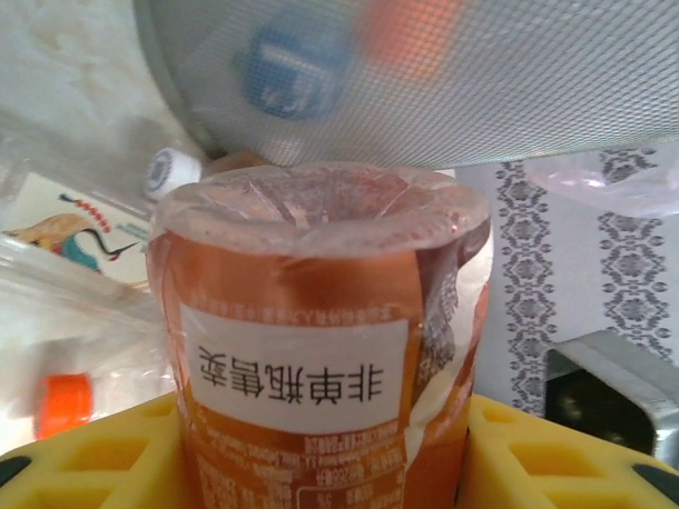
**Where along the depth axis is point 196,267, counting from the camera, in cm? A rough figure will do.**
about 5 centimetres

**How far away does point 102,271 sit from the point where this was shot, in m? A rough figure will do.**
about 0.18 metres

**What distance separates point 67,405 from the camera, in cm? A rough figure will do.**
about 19 centimetres

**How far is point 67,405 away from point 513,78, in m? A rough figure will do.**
about 0.24 metres

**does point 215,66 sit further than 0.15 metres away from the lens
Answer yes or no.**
yes

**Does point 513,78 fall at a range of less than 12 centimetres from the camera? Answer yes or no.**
no

